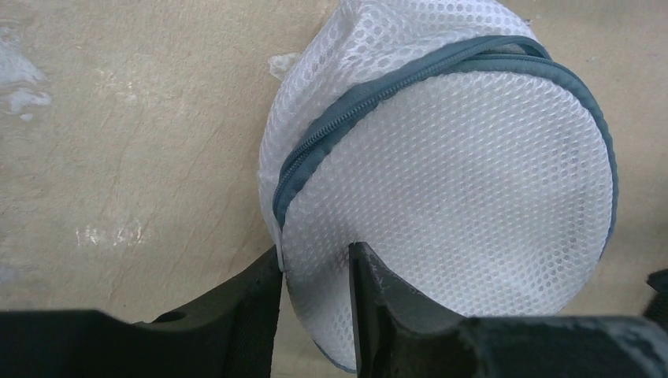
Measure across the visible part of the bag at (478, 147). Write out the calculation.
Physical span ~ 14.2 cm
Opposite edges: (262, 209), (601, 113)
Span in the image = sqrt((601 - 262)**2 + (209 - 113)**2) = 352 px
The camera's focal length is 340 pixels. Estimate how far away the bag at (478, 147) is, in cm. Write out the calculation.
Distance from the camera = focal length * physical span / span in the image = 340 * 14.2 / 352 = 13.7 cm
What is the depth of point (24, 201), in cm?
14.2
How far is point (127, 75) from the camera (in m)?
0.143
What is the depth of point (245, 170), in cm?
16.4
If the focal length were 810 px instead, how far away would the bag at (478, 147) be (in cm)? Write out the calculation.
Distance from the camera = focal length * physical span / span in the image = 810 * 14.2 / 352 = 32.7 cm
